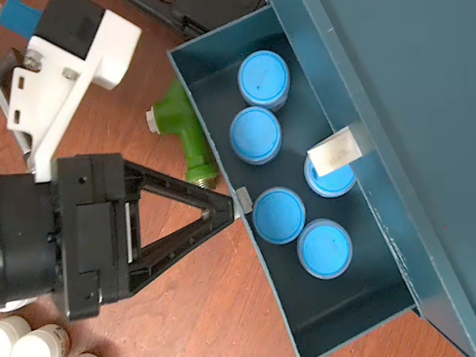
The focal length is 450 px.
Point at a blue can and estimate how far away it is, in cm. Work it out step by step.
Location: (265, 73)
Edges: (238, 72), (289, 85)
Size in pixels = √((289 − 238)² + (85 − 72)²) = 53 px
True size ≈ 3.5 cm
Depth = focal length × true size / size in pixels = 450 × 3.5 / 53 = 29.7 cm
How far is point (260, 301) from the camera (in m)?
0.389
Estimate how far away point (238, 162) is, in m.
0.325
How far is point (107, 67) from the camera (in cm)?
23.3
